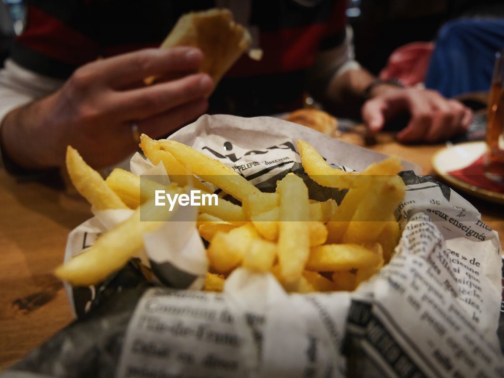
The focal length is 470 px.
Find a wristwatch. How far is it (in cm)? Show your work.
Position in the image: (379, 83)
Edges: (362, 93), (398, 79)
Span in pixels = √((398 - 362)² + (93 - 79)²) = 39 px
True span ≈ 5.0 cm
Depth = focal length × true span / span in pixels = 470 × 5.0 / 39 = 60.3 cm
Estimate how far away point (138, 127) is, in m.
0.388
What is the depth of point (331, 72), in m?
0.680
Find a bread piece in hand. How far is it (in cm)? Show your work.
Position in the image: (211, 39)
Edges: (175, 25), (244, 51)
Span in pixels = √((244 - 175)² + (51 - 25)²) = 74 px
True span ≈ 6.5 cm
Depth = focal length × true span / span in pixels = 470 × 6.5 / 74 = 41.3 cm
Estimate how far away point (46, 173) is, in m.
0.431
